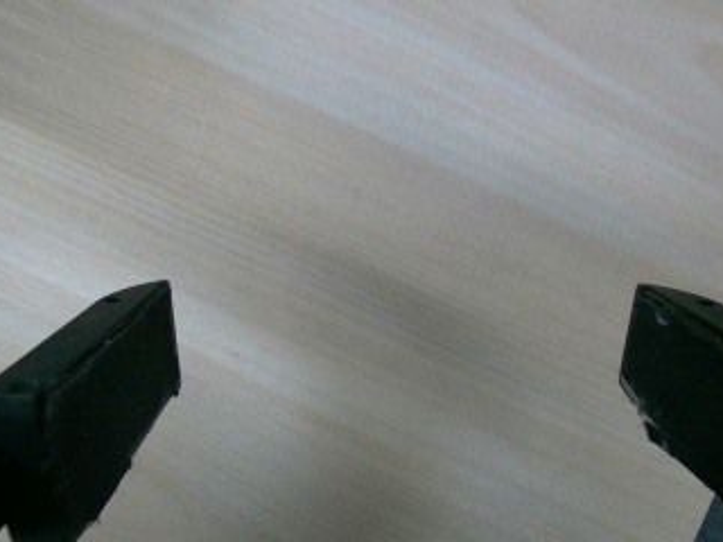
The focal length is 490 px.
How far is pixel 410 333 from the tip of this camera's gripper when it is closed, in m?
0.038

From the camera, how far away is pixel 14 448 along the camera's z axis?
5.7 cm

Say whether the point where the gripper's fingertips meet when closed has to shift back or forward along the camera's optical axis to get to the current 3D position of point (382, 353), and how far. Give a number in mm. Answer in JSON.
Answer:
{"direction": "forward", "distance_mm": 35}

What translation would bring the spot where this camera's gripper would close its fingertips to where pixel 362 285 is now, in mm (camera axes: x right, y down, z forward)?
(-7, -2, 36)

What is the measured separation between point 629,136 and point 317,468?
137mm

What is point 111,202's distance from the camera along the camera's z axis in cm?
14.9

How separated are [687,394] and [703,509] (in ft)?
0.326

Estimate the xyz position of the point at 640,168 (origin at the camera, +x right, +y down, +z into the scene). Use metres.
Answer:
(0.084, -0.031, 0.148)

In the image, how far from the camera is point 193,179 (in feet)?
0.490

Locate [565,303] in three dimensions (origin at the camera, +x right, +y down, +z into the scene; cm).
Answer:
(6.1, 1.0, 14.8)

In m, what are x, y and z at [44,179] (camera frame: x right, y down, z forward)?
(-0.098, -0.028, 0.150)

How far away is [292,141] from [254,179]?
0.017 meters

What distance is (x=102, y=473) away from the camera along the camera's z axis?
0.068m

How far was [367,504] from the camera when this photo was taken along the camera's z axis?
14.7cm

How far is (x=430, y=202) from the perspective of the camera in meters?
0.149

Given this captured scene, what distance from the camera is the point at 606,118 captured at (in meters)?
0.148

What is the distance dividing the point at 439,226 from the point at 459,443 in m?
0.065

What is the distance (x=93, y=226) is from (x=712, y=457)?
0.160 m

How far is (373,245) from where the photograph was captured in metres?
0.148

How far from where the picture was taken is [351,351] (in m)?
0.148

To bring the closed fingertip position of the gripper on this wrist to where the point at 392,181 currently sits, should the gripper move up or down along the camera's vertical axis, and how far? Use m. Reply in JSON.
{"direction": "up", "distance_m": 0.033}

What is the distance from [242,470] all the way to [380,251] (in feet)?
0.256
